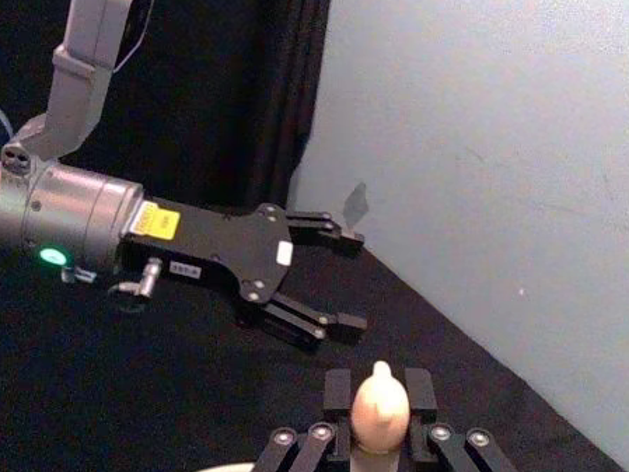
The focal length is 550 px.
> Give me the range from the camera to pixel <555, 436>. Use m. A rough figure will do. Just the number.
0.45
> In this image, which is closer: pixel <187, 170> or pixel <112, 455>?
pixel <112, 455>
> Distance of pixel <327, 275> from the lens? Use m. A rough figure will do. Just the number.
0.68
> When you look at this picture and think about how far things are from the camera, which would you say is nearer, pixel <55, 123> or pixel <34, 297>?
pixel <55, 123>
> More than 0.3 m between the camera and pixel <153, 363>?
Yes.
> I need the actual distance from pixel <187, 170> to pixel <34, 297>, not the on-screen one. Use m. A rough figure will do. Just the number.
0.51
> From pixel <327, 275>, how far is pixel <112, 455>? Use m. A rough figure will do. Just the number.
0.37
